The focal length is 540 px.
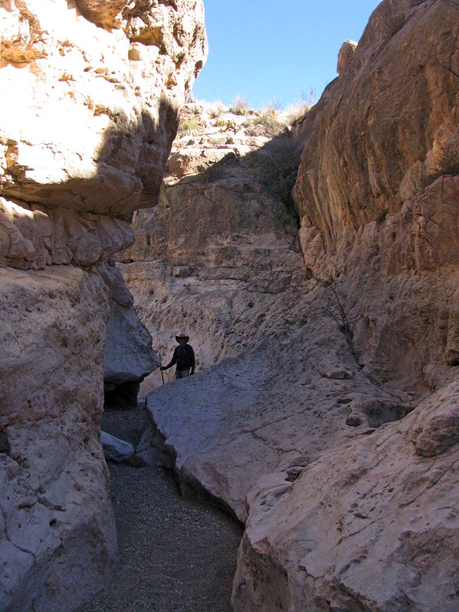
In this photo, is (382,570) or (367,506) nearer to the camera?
(382,570)

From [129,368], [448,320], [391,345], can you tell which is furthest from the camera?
[129,368]

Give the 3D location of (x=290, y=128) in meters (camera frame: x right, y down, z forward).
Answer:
(1.54, -4.50, 13.66)

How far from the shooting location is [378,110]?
23.1ft

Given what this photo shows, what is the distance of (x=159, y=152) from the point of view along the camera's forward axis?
609 cm

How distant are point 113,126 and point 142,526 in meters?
3.69

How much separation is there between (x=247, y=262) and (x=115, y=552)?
7724mm

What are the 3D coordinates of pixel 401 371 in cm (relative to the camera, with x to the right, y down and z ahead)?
(207, 79, 649)

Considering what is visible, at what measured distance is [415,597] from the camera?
2.29 m

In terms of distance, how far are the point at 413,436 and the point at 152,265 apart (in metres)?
9.89

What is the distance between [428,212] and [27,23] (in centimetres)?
437

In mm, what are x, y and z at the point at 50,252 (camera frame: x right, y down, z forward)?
(-1584, -478, 4770)

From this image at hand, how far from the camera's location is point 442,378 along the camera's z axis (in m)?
5.64

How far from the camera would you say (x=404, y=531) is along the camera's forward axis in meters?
2.59

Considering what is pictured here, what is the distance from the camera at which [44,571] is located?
3.39 meters

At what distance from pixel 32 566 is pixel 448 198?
509cm

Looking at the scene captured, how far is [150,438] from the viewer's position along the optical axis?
7086 millimetres

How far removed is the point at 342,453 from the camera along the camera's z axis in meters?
3.94

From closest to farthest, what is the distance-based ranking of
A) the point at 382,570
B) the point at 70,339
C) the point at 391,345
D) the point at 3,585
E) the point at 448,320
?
the point at 382,570 → the point at 3,585 → the point at 70,339 → the point at 448,320 → the point at 391,345

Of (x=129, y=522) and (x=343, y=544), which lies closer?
(x=343, y=544)

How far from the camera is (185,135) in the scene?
1383cm

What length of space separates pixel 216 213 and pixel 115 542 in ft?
28.0

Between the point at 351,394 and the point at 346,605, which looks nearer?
the point at 346,605
